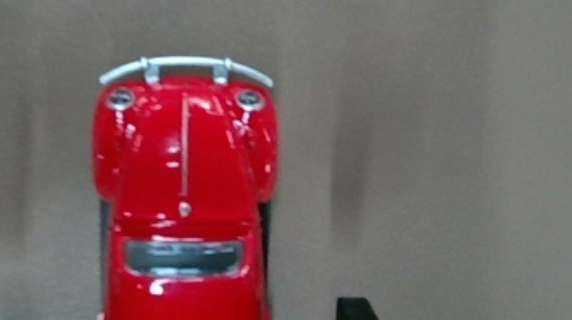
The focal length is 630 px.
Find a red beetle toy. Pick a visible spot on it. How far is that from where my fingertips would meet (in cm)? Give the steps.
Where the fingertips would meet: pixel (155, 313), depth ~ 16.4 cm
Red beetle toy: pixel (181, 264), depth ~ 13.6 cm
Ahead = object depth - fingertip depth = 13.6 - 16.4 = -2.8 cm
Right of the fingertips ~ 0.7 cm
Down from the fingertips ~ -2.2 cm
Straight-line distance = sqrt(ahead**2 + right**2 + down**2) = sqrt((-2.8)**2 + 0.7**2 + (-2.2)**2) = 3.6 cm
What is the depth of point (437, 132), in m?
0.167
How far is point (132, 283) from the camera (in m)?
0.136
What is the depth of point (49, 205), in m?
0.168
